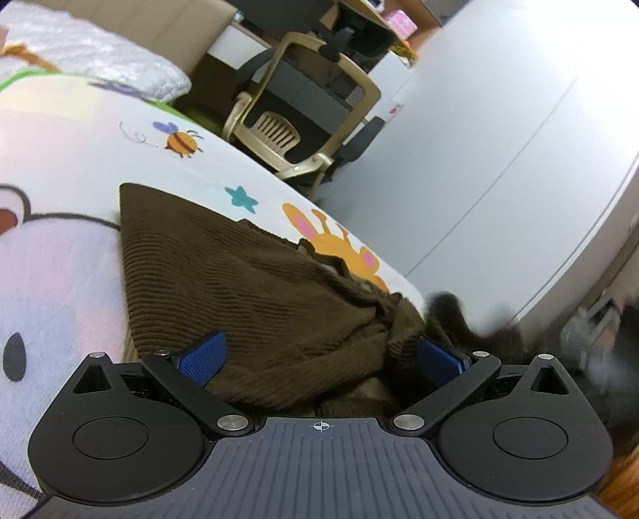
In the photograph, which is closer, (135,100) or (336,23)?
(135,100)

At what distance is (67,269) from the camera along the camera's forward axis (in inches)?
4.41

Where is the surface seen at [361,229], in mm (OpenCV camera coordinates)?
(171, -141, 1229)

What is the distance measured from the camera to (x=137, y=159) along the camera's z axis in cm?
21.9

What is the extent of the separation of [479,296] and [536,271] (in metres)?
0.183

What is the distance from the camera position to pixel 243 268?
18.2cm

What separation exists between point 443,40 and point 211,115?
4.301 feet

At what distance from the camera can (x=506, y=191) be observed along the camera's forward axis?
779mm

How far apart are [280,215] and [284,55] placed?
937mm

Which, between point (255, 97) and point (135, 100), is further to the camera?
point (255, 97)

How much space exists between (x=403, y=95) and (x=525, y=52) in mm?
689

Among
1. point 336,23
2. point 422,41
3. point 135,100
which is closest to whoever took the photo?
point 135,100

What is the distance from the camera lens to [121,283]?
0.134 m

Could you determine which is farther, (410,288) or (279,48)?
(279,48)

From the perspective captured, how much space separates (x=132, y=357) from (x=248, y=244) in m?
0.112

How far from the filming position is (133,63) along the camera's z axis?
0.485 meters

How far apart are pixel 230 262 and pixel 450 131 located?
1144 mm

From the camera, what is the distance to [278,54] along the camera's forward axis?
35.91 inches

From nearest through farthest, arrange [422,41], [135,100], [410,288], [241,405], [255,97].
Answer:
1. [241,405]
2. [135,100]
3. [410,288]
4. [255,97]
5. [422,41]

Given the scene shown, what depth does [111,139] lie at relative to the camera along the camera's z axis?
0.677ft

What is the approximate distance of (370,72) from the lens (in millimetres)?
1259

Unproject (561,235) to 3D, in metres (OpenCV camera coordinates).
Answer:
(0.648, -0.075, 0.610)

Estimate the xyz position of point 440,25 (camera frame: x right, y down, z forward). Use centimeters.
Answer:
(71.9, -142.3, 125.3)
